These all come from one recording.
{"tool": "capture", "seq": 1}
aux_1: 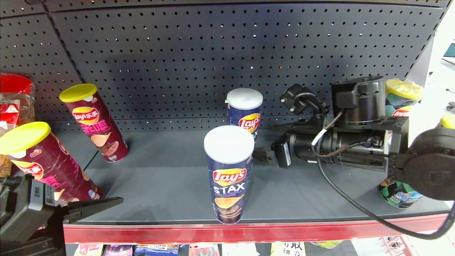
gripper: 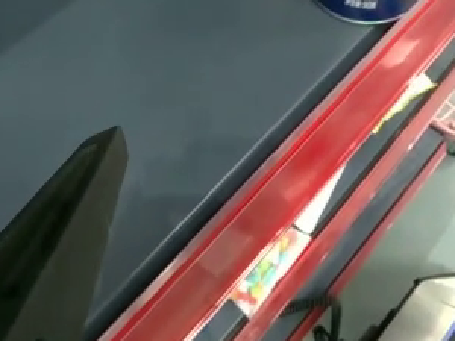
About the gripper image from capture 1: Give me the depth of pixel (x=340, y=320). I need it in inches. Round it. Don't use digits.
forty-two inches
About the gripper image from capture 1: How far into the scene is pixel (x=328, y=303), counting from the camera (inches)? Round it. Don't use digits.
forty inches
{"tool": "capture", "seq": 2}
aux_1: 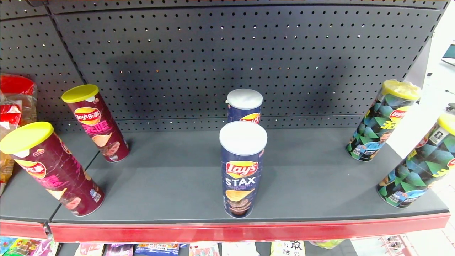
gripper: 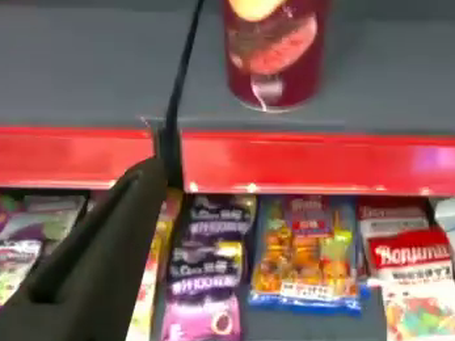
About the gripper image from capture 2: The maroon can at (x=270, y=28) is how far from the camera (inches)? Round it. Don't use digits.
nine inches
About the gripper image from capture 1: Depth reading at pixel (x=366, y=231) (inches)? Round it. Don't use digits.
forty-one inches
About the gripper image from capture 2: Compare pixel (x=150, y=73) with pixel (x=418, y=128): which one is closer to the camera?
pixel (x=418, y=128)
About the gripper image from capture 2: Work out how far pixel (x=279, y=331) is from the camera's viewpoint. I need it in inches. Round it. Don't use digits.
twenty-three inches
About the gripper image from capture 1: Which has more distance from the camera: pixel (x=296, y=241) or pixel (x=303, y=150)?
pixel (x=296, y=241)
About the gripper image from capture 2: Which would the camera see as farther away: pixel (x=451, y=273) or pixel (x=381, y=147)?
pixel (x=451, y=273)
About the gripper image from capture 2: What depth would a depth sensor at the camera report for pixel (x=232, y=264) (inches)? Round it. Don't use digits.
twenty-five inches
